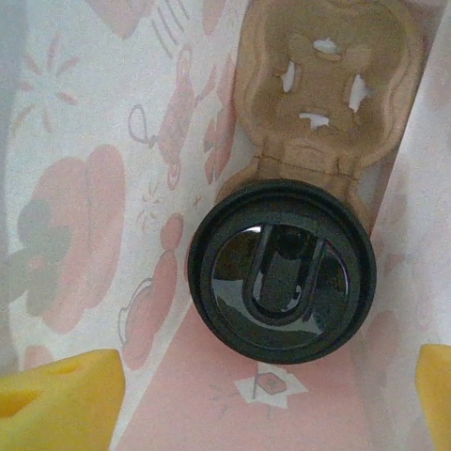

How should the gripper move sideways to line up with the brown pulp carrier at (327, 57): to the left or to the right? Right
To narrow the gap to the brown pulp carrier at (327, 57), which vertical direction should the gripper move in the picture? Up
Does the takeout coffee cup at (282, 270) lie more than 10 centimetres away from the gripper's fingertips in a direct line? No
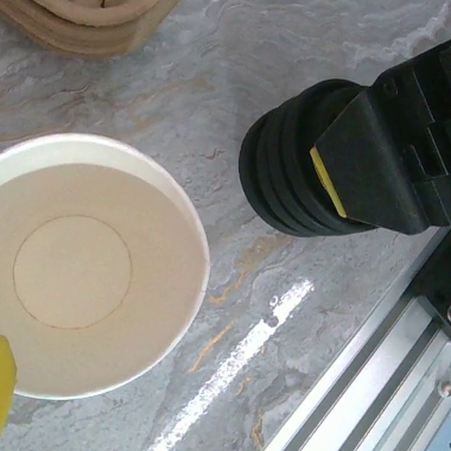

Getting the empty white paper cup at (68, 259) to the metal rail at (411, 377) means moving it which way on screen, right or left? Right
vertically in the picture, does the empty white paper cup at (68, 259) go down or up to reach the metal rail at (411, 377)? Down
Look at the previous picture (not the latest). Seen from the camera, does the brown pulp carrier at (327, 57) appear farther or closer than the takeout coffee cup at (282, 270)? Farther
